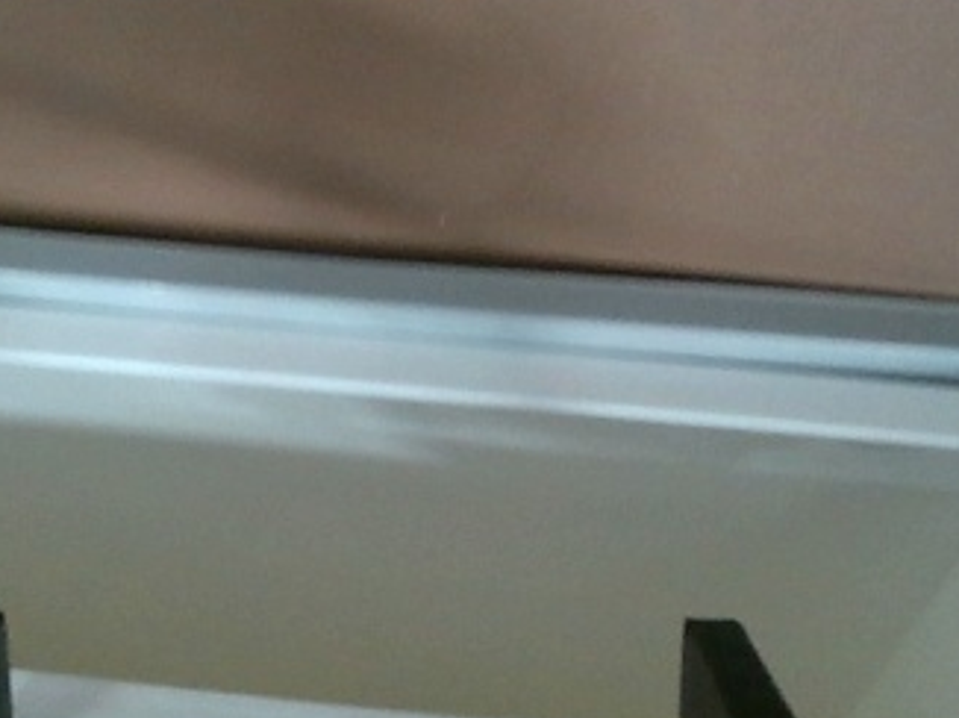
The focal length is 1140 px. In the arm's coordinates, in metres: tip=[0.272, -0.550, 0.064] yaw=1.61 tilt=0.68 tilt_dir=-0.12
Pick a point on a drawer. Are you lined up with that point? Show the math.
Drawer: pixel (351, 413)
Where the gripper would land if lowered straight down: (346, 682)
Error right in the image ≈ -0.007 m
Error up in the image ≈ 0.000 m
Image right, in the arm's axes = (cos(yaw), sin(yaw)) = (cos(1.61), sin(1.61)) = (-0.039, 0.999)
Image up, in the arm's axes = (-sin(yaw), cos(yaw)) = (-0.999, -0.039)
Move = error right × image right + error up × image up = -0.007 × (-0.039, 0.999) + 0.000 × (-0.999, -0.039) = (0.000, -0.007) m
Target = tip + move = (0.272, -0.550) + (0.000, -0.007) = (0.272, -0.557) m
Distance to move = √(0.000² + (-0.007)²) = 0.007 m
Lined up (within 0.02 m)? 0.007 < 0.02, so yes
